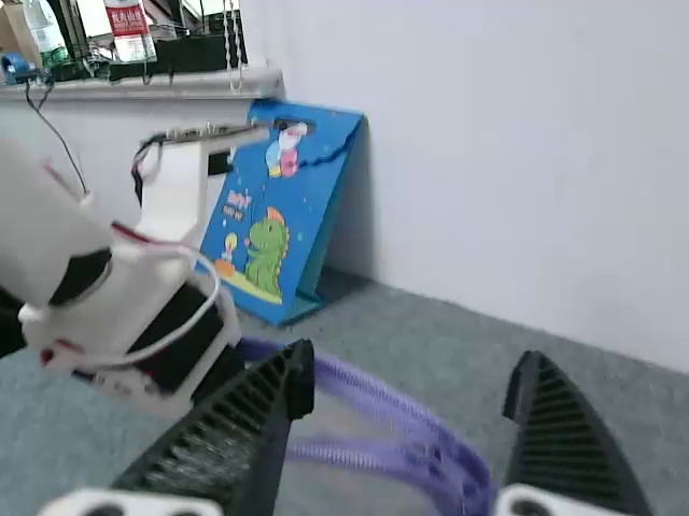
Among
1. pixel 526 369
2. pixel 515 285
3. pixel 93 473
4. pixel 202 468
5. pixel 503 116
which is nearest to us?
pixel 202 468

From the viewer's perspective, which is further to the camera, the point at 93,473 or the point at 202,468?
the point at 93,473

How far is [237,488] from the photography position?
3.08 inches

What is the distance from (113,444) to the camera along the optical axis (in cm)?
41.8

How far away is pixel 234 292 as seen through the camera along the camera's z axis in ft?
2.001

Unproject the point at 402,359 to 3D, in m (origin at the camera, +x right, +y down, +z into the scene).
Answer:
(0.047, 0.102, 0.490)

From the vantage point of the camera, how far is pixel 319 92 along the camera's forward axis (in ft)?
1.857

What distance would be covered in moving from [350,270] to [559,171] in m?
0.308

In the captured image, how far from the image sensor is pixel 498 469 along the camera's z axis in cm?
36.3

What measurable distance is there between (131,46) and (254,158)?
0.380m

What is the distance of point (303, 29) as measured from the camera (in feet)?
1.789

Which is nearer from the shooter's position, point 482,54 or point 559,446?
point 559,446

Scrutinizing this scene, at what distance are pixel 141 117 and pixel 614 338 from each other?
72.3cm

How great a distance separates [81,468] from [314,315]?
0.272 meters

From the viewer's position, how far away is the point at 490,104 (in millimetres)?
451

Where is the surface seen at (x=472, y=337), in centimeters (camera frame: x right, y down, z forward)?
(12.3, 8.3, 51.5)

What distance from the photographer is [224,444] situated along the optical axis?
0.287 feet

